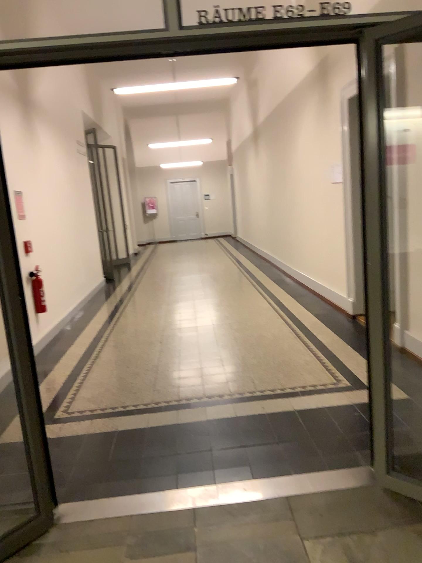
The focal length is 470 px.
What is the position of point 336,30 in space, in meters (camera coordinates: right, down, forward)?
(0.55, -1.07, 2.05)

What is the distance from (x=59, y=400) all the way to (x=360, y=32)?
3153mm

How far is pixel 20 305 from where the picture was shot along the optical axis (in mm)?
2068

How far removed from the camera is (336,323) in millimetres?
4961

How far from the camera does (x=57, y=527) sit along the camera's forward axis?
2201 millimetres

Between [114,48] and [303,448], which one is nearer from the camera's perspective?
[114,48]

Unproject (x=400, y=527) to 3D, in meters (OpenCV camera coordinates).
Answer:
(0.82, 1.09, 2.02)

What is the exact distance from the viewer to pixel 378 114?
2.02m

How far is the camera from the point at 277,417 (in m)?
3.10

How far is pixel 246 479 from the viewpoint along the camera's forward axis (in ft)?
8.02

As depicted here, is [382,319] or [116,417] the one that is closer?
[382,319]

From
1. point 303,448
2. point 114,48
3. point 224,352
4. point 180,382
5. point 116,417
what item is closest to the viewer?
point 114,48

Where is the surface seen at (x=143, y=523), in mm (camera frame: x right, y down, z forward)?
(-312, 1153, 2174)

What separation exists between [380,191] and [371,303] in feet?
1.68

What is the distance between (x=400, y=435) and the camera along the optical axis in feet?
7.99

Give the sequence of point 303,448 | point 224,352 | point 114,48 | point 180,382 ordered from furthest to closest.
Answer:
point 224,352
point 180,382
point 303,448
point 114,48

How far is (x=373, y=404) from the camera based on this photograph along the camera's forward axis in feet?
7.32

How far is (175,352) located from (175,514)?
243 centimetres

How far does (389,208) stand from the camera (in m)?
3.94

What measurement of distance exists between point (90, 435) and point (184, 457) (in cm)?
73

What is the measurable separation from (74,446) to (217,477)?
3.34ft

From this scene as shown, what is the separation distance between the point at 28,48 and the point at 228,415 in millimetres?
2434

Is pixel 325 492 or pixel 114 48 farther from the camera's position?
pixel 325 492
